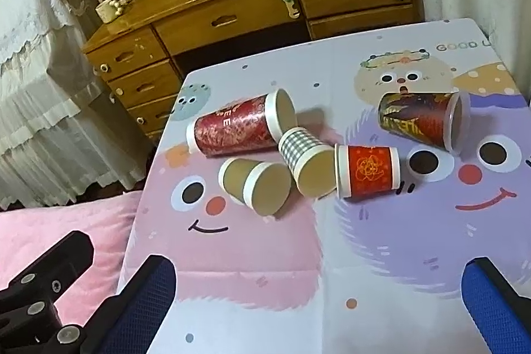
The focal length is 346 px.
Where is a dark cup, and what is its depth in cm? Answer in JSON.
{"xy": [420, 118], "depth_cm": 50.4}
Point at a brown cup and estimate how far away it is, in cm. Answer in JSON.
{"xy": [255, 185], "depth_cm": 49.0}
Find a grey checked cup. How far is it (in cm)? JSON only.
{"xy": [307, 156], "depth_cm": 49.1}
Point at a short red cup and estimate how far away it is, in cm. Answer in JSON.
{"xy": [367, 171], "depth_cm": 48.3}
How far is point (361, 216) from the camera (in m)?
0.490
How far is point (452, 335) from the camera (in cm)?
36.1
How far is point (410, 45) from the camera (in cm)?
71.2
